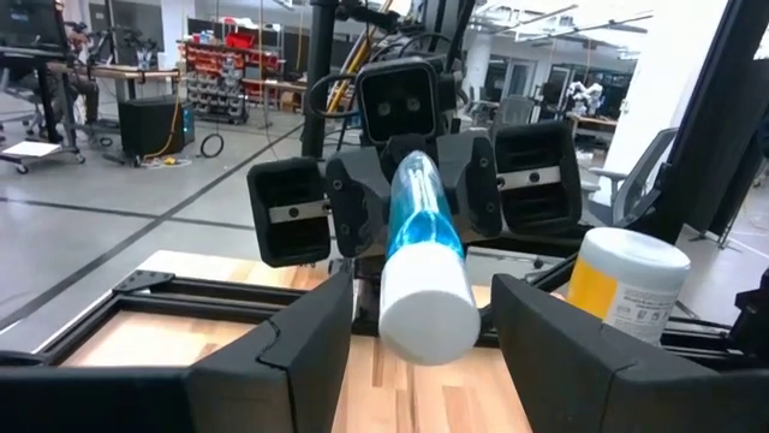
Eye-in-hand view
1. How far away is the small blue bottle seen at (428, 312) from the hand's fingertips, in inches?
about 0.9 inches
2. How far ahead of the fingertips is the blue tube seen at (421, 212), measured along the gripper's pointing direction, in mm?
about 11 millimetres
